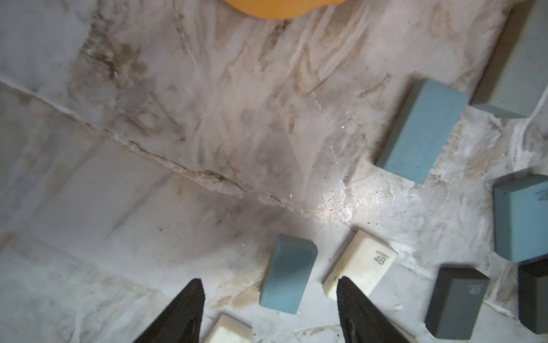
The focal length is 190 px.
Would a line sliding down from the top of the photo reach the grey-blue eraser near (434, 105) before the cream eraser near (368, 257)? yes
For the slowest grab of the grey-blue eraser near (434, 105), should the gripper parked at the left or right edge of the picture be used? left
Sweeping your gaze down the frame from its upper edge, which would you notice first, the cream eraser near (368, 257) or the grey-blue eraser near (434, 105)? the grey-blue eraser
